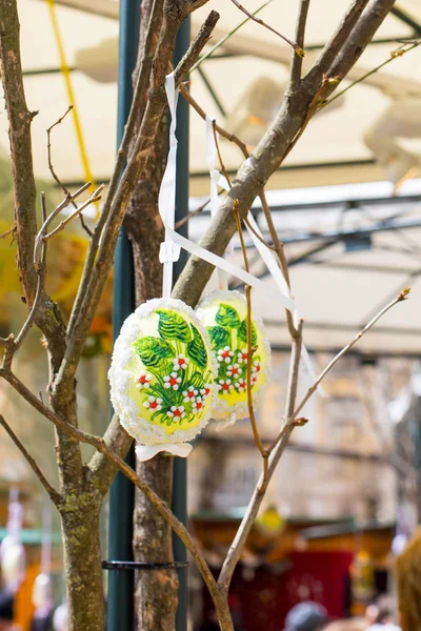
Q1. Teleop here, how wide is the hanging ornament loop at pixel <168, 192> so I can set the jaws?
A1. 0.008 metres

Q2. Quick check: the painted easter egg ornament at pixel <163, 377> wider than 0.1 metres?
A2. No

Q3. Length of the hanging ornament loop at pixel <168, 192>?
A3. 0.125 metres

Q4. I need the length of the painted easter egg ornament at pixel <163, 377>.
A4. 0.081 metres

